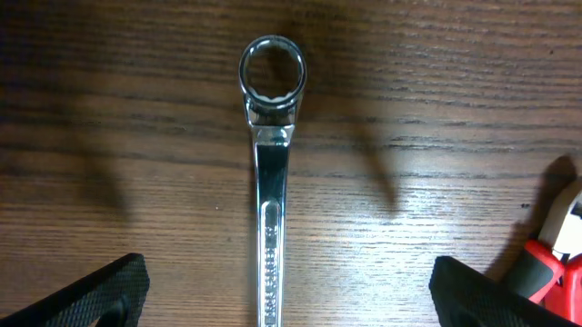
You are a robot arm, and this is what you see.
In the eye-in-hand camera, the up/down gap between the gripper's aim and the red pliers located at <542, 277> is 0.014 meters down.
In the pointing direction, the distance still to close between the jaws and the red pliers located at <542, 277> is 0.011 meters.
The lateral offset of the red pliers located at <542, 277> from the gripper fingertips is 0.096 meters right.
